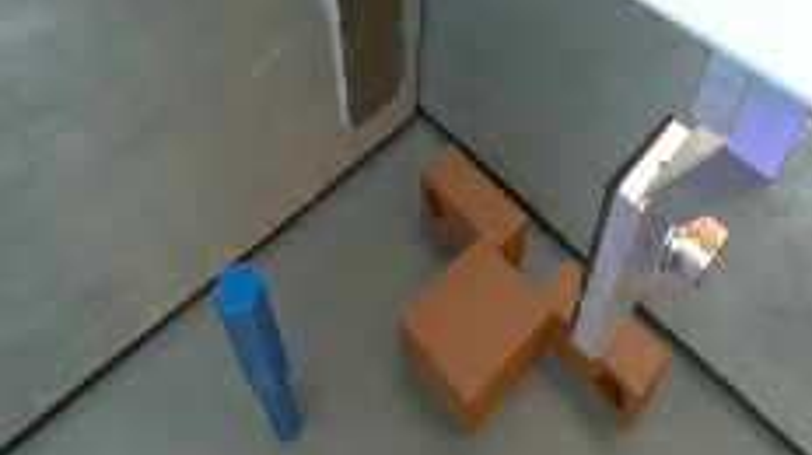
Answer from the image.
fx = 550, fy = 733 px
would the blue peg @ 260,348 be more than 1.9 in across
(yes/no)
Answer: No
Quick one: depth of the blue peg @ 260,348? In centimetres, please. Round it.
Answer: ~25 cm
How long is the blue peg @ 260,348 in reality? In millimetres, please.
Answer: ~96 mm
